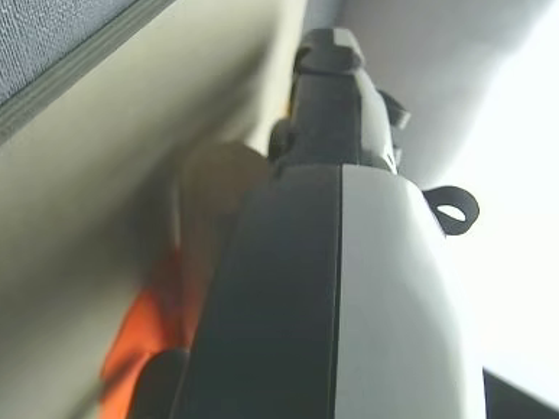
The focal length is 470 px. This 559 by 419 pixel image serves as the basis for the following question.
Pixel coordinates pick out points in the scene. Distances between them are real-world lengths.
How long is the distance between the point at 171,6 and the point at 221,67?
0.038 metres

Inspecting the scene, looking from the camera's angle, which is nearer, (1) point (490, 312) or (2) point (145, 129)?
(2) point (145, 129)

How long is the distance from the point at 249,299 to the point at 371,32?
255 mm

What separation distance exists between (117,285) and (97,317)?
1.1cm

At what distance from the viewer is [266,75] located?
0.178 m

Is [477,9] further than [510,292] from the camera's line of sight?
No

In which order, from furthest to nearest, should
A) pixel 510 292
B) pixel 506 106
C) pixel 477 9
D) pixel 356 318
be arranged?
pixel 510 292 → pixel 506 106 → pixel 477 9 → pixel 356 318

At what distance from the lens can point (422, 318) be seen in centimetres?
6.3

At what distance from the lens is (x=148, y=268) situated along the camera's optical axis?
0.499 feet

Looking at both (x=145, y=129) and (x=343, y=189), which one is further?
(x=145, y=129)

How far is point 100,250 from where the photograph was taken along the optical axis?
0.117 metres

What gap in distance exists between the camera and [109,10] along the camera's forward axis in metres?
0.090

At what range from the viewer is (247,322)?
0.201 feet

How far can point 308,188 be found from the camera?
0.075 meters

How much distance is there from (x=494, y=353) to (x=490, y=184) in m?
0.251

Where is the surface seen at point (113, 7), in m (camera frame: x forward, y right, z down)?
(0.092, -0.033, -0.040)

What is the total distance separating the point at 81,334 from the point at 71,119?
0.069 metres

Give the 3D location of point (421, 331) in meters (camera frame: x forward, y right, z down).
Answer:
(0.062, 0.019, 0.016)

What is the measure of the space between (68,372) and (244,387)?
97 mm

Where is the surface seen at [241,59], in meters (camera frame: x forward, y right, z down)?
(0.149, -0.012, -0.048)

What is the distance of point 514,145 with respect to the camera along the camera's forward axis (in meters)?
0.309

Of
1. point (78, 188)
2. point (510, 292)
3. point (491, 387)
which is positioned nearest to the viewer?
point (78, 188)

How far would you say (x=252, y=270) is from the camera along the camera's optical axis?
6.6cm
